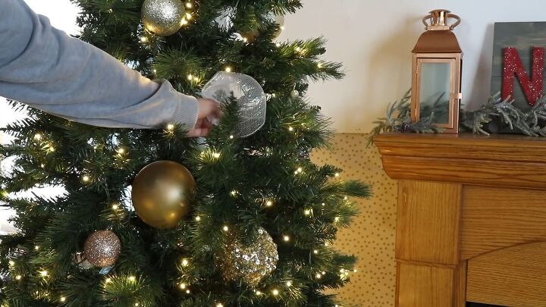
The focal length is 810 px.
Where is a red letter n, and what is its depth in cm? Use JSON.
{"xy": [522, 75], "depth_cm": 234.6}
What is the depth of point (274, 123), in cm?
188.4
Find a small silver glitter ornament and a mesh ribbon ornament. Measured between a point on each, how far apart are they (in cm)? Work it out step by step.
Small silver glitter ornament: pixel (249, 259), depth: about 178.9 cm
Mesh ribbon ornament: pixel (243, 98), depth: about 182.7 cm
Offset across the image: about 35.8 cm
Depth offset = 182.7 - 178.9 = 3.8 cm
Total distance = sqrt(offset across the image^2 + depth offset^2) = sqrt(35.8^2 + 3.8^2) = 36.0 cm
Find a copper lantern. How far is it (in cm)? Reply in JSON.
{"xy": [437, 72], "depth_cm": 232.2}
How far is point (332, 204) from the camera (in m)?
1.97
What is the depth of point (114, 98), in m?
1.67
